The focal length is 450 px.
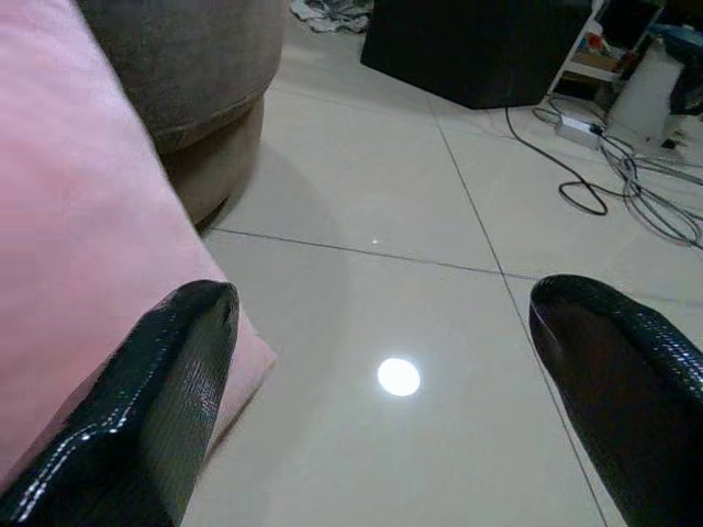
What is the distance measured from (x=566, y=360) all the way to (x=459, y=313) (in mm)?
627

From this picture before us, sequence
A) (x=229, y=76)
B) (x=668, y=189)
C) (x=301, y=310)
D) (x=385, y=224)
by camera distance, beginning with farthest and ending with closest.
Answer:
(x=668, y=189) > (x=385, y=224) > (x=301, y=310) > (x=229, y=76)

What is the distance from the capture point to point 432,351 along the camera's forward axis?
630 mm

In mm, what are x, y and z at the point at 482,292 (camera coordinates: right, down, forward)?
(219, 59, 752)

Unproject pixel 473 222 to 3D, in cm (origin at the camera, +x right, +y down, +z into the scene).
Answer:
(24.2, -7.1, 89.3)

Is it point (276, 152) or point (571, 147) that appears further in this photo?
point (571, 147)

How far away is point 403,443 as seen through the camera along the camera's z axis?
1.686 ft

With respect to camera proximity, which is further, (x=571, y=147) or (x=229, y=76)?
(x=571, y=147)

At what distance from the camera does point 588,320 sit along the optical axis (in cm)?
8.2

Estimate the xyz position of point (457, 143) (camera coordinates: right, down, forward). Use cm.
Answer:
(26.5, -29.1, 113.2)

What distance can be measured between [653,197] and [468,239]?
0.695 metres

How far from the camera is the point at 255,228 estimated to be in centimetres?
72.8

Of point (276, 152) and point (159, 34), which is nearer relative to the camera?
point (159, 34)

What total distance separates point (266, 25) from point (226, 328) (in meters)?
0.522

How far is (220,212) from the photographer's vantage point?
73.5cm

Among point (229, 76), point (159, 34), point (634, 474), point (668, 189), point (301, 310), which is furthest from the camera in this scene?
point (668, 189)

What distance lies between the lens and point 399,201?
883 mm

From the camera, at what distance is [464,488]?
1.612ft

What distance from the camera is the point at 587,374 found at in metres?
0.083

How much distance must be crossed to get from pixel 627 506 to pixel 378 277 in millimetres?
645

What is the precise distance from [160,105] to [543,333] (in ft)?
1.401

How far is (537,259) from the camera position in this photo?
854 millimetres

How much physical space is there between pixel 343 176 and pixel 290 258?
27.0 cm
